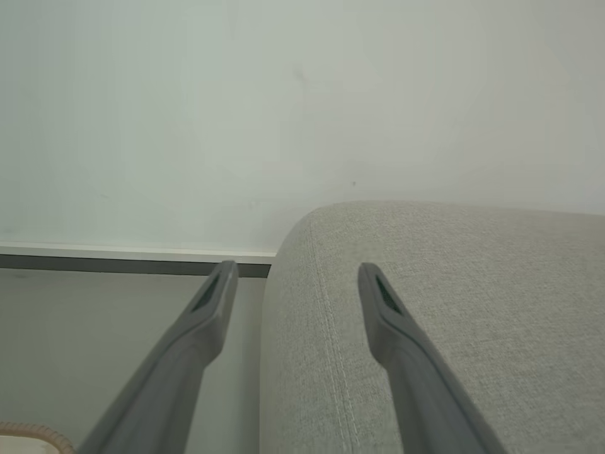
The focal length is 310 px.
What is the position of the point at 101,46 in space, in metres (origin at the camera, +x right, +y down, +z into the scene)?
(-0.294, -0.264, 0.456)

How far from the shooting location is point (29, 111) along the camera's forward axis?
0.49 metres

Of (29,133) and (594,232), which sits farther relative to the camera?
(29,133)

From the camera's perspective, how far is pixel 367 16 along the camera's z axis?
1.547 ft

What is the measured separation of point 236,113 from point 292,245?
0.963 feet

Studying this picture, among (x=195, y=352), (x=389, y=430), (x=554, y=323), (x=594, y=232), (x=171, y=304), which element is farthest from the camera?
(x=171, y=304)

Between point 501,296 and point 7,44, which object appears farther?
point 7,44

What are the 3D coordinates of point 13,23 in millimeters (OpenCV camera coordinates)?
(-408, -289, 426)

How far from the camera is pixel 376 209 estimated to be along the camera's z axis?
346mm

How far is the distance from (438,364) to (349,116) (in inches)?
20.87

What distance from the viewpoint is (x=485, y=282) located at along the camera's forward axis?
0.781 feet

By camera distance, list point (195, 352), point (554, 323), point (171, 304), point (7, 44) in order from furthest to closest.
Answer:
point (171, 304)
point (7, 44)
point (554, 323)
point (195, 352)

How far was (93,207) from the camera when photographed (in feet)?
1.93

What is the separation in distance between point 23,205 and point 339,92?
61.9 centimetres

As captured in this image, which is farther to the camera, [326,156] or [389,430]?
[326,156]

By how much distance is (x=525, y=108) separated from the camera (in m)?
0.56

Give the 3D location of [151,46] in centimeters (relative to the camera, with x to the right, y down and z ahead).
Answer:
(-22.2, -26.4, 46.3)

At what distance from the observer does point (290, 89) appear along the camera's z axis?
0.52 metres

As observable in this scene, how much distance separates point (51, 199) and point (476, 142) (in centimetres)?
81.1

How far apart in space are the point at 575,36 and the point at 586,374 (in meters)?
0.59

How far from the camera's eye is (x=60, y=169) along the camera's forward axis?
54.3 cm

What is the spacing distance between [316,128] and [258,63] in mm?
138

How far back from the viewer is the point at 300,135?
21.88 inches
